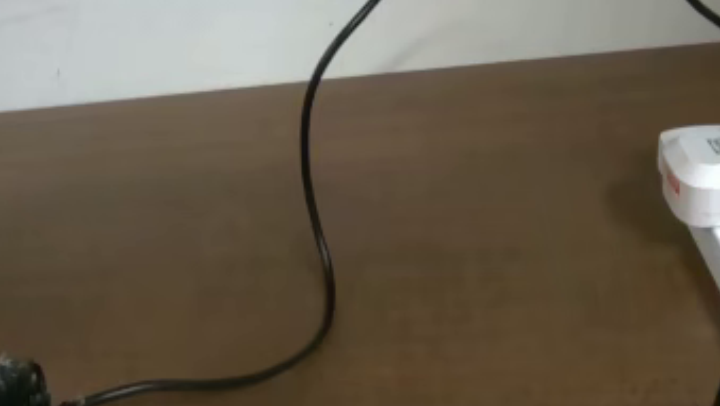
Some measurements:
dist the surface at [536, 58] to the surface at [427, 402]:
39.1 cm.
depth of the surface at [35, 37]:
63.5 cm.
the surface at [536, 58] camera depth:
60.6 cm.
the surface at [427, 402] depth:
30.7 cm.
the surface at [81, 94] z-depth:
66.5 cm.
